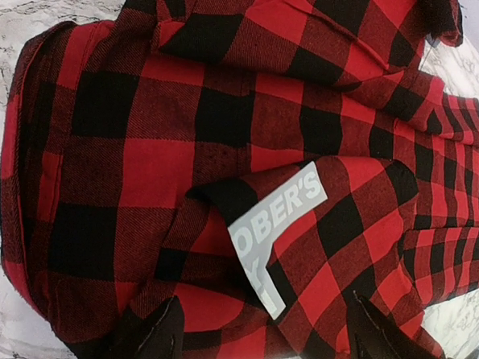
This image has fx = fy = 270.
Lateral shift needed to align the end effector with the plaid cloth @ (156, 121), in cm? Relative to the jaws, the side-to-side position of the plaid cloth @ (156, 121) is 6.0 cm left.
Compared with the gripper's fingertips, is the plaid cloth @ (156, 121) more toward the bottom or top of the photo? The plaid cloth @ (156, 121) is nearer the top of the photo than the gripper's fingertips.
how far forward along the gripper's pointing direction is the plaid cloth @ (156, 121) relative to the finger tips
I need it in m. Along the gripper's pointing direction, the plaid cloth @ (156, 121) lies ahead of the fingertips by 0.078 m.
